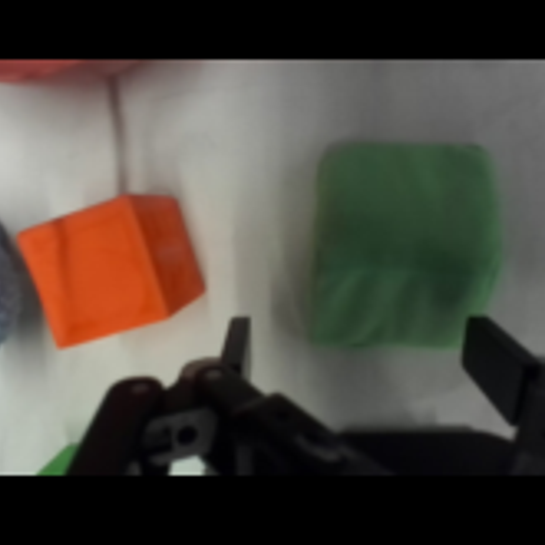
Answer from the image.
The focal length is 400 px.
Q: does point (526, 176) exceed 0.4 m in distance from the camera
True or false?
A: false
Q: depth from camera for the green triangle at (401, 246)
A: The depth at the green triangle at (401, 246) is 0.15 m.
Q: Judge whether the orange block at (110, 265) lies more than 0.33 m away from the camera. True or false?
A: false
Q: From the camera, how far is point (368, 421)?
A: The z-distance from the camera to point (368, 421) is 0.21 m.
Q: Please tell me the depth of point (77, 84) as seen from the camera.
A: Measured from the camera, point (77, 84) is 0.22 m away.
